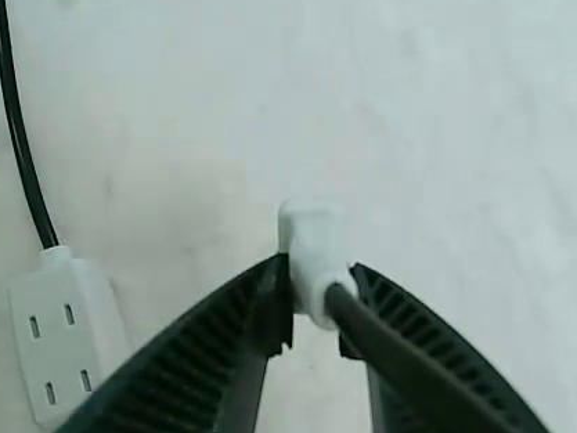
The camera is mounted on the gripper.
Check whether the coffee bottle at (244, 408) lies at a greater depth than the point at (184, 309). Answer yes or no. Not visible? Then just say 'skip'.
skip
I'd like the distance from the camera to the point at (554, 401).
Around 8 inches.
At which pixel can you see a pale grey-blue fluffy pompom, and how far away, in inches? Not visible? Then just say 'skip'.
skip
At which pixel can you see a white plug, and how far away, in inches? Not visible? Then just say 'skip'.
(309, 234), 5 inches
